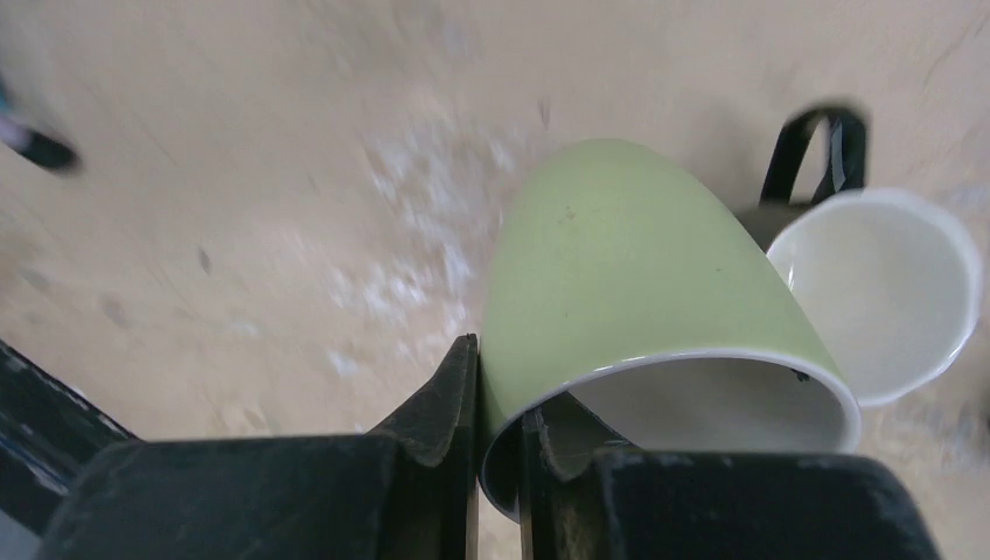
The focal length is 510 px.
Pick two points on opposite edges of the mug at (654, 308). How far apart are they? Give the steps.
Actual size ≈ 6.5 cm
Edges: (480, 342), (783, 283)
Apparent size = √((783 - 480)² + (342 - 283)²) = 309 px
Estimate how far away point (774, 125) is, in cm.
28.7
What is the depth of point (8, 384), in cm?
35.3
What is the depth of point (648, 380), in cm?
14.8
